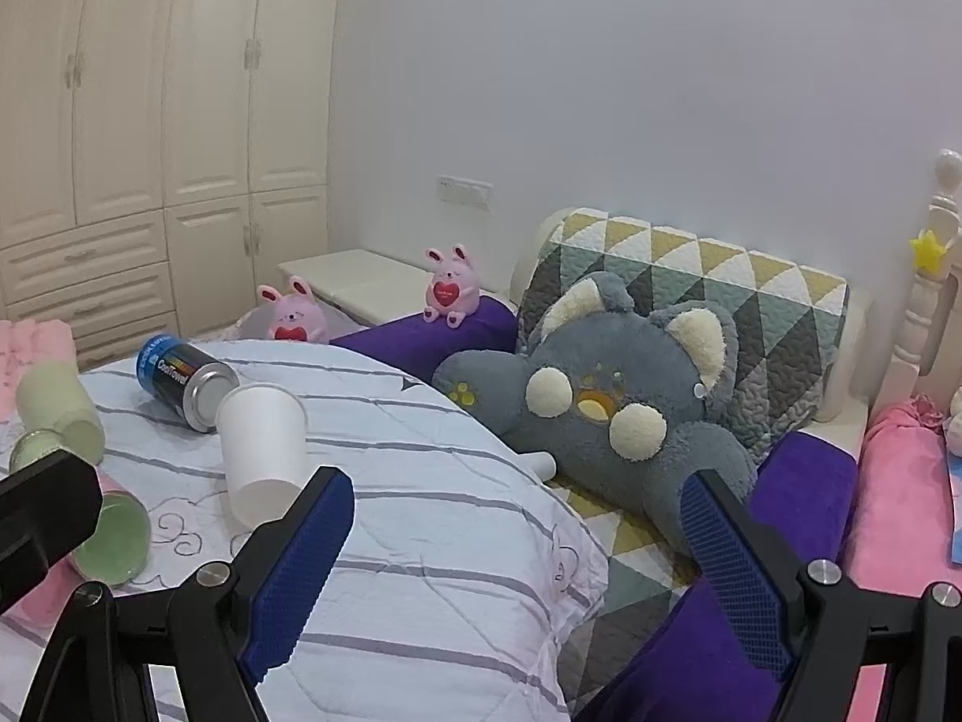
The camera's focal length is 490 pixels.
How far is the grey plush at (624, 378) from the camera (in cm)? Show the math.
Real size ~ 34.7 cm
Endpoints: (565, 475), (668, 307)
Size in the image = sqrt((668 - 565)**2 + (475 - 307)**2) = 197 px
Distance = focal length * real size / size in the image = 490 * 34.7 / 197 = 86.3 cm
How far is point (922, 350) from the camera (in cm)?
68.3
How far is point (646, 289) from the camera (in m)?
0.916
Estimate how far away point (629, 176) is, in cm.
109.3
